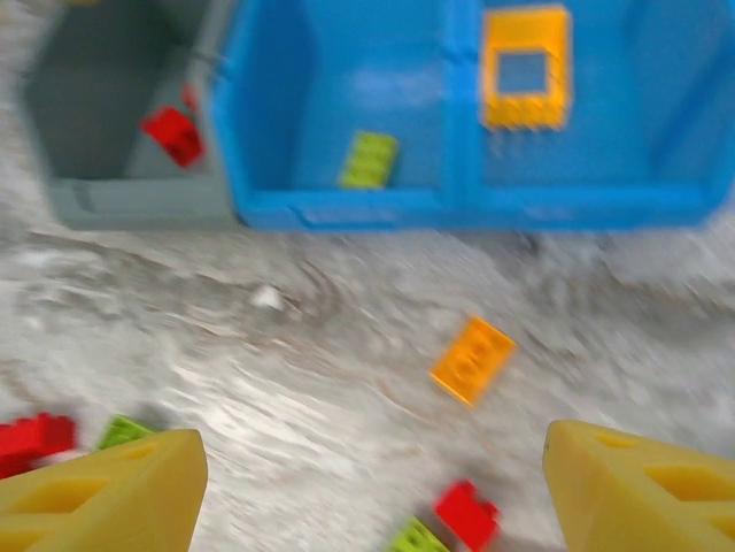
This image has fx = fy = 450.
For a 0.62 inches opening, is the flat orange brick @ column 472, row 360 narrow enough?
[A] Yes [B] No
[B] No
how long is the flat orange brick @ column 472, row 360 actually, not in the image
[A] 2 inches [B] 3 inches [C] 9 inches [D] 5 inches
[A] 2 inches
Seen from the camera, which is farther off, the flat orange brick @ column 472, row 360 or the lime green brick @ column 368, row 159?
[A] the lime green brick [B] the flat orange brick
[A] the lime green brick
